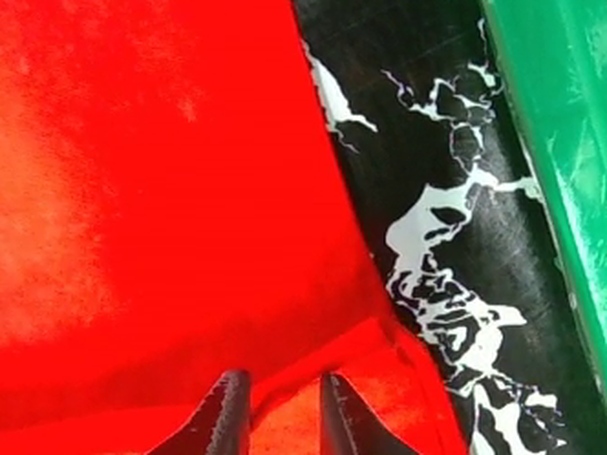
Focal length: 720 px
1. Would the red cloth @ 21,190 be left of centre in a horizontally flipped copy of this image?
No.
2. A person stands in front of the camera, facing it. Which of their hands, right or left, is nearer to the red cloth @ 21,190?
Right.
